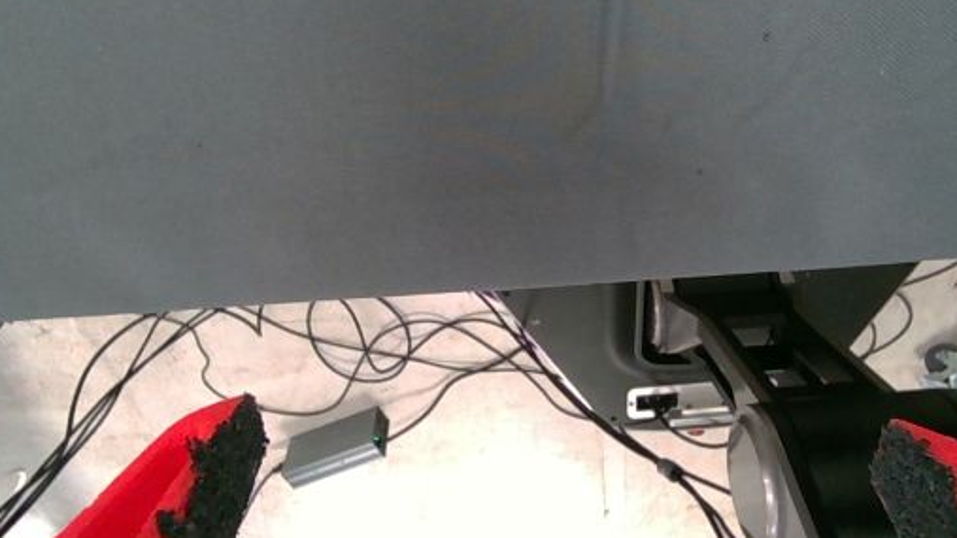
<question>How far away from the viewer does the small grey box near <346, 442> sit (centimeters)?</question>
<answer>141.0 cm</answer>
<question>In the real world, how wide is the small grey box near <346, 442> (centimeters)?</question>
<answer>9.2 cm</answer>
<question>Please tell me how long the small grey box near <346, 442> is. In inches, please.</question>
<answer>8.7 in</answer>
